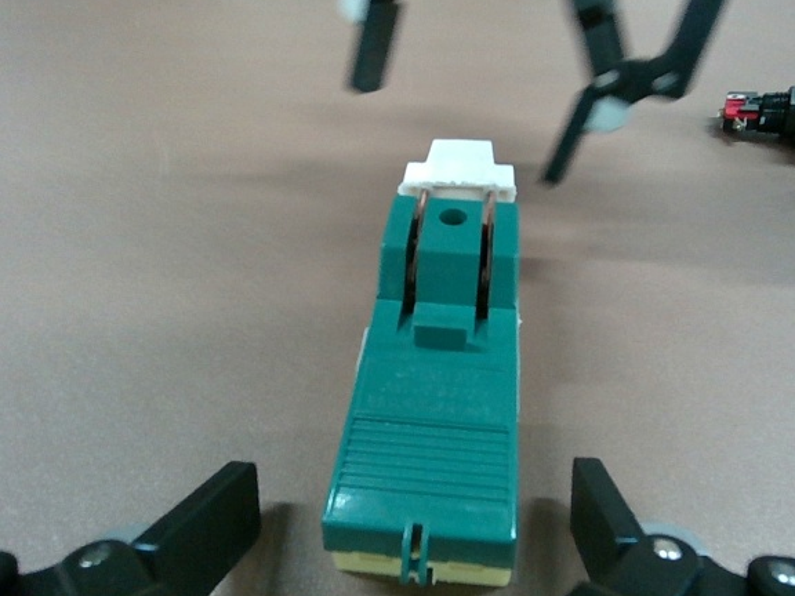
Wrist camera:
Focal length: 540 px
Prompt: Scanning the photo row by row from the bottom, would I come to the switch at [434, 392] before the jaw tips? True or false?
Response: False

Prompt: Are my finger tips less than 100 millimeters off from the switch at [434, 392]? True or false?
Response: True

